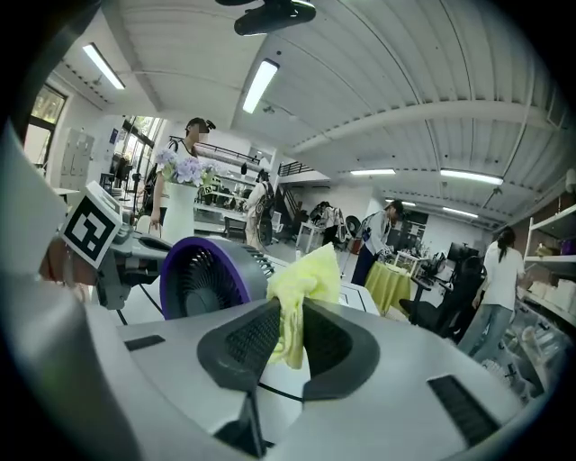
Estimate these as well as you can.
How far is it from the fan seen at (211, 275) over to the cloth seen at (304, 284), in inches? Roughly 3.9 in
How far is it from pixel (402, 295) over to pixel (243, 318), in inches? Roughly 74.8 in
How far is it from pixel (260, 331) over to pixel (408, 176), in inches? Roughly 178.0 in
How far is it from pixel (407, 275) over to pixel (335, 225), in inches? Roughly 86.7 in
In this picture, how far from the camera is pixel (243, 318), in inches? Roughly 2.7 in
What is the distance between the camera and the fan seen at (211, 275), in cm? Roughly 12.8 cm
